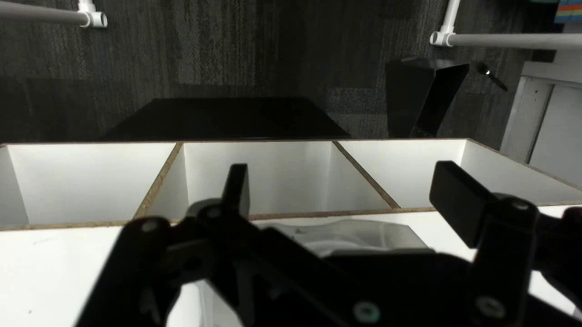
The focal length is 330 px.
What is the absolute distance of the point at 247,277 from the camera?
9.5 cm

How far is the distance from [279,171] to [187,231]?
548 mm

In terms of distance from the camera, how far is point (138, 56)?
103.2 centimetres

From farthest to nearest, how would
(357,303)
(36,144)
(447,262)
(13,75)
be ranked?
(13,75), (36,144), (447,262), (357,303)

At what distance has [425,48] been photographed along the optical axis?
1146 mm

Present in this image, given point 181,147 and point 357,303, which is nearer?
point 357,303

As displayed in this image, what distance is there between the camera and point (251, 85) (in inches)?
43.67

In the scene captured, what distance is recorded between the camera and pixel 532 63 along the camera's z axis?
4.167 ft

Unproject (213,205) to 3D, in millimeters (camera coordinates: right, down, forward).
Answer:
(-27, 14, 115)

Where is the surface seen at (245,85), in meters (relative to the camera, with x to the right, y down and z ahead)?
(-0.153, -0.265, 1.106)

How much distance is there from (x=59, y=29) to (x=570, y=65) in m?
1.653

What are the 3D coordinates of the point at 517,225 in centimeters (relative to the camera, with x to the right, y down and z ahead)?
(6.7, 1.8, 10.0)

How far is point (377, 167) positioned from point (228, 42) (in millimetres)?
662

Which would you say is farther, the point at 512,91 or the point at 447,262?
the point at 512,91

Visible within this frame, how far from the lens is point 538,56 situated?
4.082 feet

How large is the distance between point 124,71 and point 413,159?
89.3 cm

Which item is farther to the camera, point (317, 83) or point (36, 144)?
point (317, 83)

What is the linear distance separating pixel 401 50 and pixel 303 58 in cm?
33.8

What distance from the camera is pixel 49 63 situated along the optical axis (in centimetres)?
100.6

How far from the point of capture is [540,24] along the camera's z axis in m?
1.164

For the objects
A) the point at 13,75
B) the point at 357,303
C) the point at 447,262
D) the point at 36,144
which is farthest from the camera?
the point at 13,75

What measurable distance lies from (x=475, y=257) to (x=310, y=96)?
1.097 meters

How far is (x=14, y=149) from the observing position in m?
0.554
